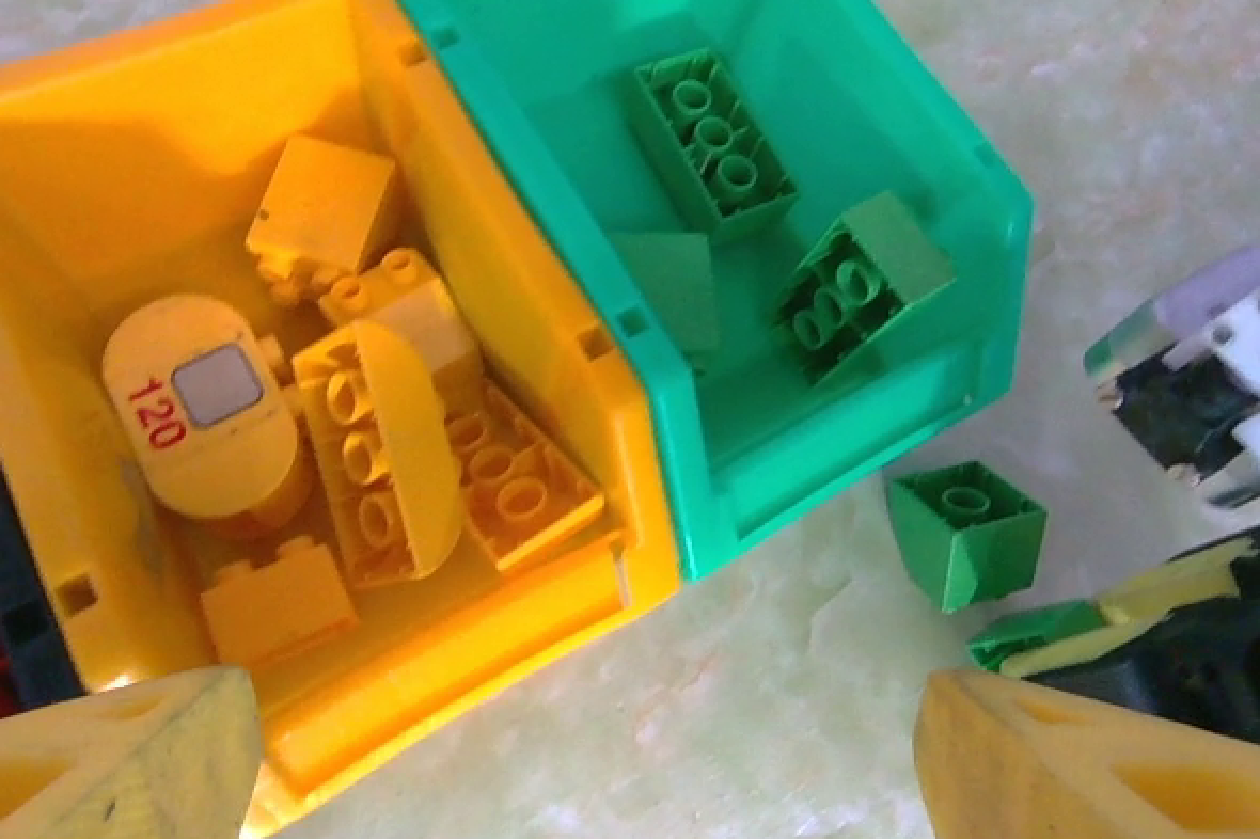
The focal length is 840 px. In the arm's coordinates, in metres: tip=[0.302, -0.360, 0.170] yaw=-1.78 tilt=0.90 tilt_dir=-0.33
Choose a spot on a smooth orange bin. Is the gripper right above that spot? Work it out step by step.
Smooth orange bin: at (109, 165)
Where the gripper would land: (507, 702)
Error right in the image ≈ -0.114 m
Error up in the image ≈ 0.129 m
Image right, in the arm's axes = (cos(yaw), sin(yaw)) = (cos(-1.78), sin(-1.78)) = (-0.208, -0.978)
Image up, in the arm's axes = (-sin(yaw), cos(yaw)) = (0.978, -0.208)
Move = error right × image right + error up × image up = -0.114 × (-0.208, -0.978) + 0.129 × (0.978, -0.208) = (0.150, 0.085) m
Goal = tip + move = (0.302, -0.360) + (0.150, 0.085) = (0.452, -0.275) m
Length of the move = √(0.150² + 0.085²) = 0.172 m
Lined up (within 0.02 m)? 0.172 ≥ 0.02, so no
